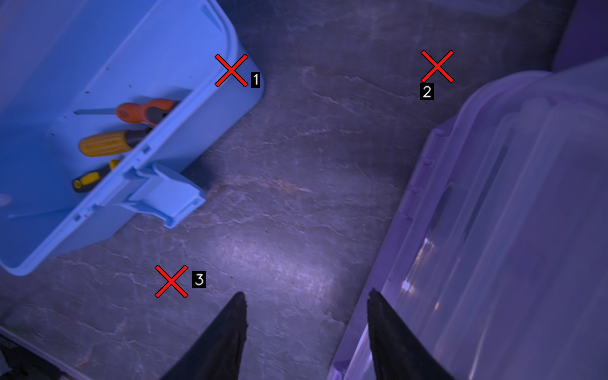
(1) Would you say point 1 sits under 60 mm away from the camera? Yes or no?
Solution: No.
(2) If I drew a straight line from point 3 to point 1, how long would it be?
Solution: 216 mm.
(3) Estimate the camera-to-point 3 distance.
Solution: 231 mm.
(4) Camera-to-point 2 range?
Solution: 174 mm.
